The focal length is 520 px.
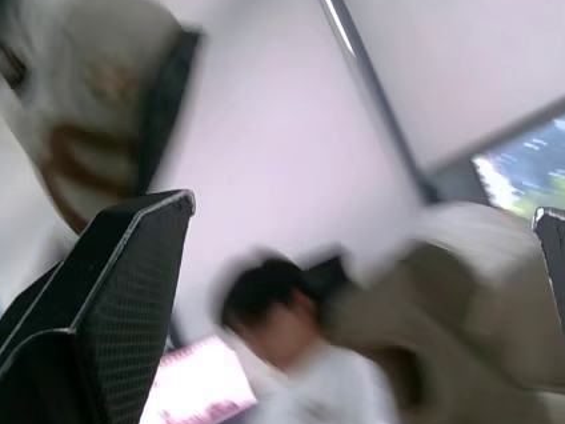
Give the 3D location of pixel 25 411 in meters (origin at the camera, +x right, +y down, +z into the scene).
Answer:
(-0.029, 0.023, 0.063)

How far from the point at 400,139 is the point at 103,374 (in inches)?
44.48

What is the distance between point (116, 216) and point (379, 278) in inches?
8.74

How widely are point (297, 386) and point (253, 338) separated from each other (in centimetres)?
11.5

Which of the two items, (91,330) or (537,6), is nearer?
(91,330)

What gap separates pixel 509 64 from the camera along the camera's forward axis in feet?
3.07

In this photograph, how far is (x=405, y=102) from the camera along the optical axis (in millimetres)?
1115

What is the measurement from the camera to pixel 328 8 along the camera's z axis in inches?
46.47

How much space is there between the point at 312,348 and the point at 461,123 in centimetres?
53.8

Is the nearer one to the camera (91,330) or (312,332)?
(91,330)

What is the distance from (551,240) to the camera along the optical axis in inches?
3.85

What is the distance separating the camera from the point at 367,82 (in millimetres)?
1172

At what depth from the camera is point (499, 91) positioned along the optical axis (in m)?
0.96

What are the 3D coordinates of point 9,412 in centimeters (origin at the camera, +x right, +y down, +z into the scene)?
(-3.0, 2.2, 6.1)

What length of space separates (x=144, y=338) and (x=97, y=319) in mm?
15

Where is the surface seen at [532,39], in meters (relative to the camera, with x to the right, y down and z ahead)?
(0.453, -0.313, 0.896)

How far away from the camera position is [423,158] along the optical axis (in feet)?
3.66

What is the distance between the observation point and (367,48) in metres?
1.15

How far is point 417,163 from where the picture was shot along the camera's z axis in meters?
1.13

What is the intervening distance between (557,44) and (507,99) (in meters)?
0.13
